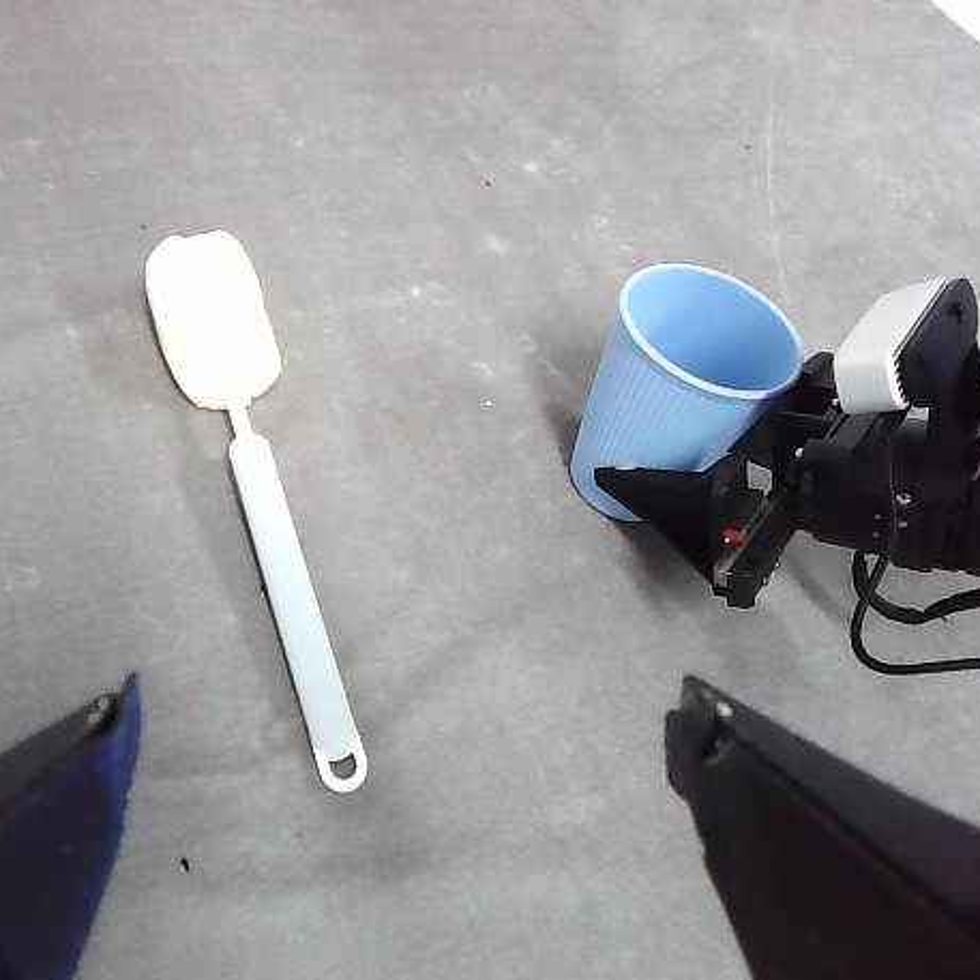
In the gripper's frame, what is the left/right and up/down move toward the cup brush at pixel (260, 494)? 6.6 cm left, 7.1 cm down
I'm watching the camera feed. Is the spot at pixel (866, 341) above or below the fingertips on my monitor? above
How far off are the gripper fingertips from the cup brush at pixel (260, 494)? about 31.0 cm
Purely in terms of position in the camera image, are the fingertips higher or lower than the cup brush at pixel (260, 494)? lower
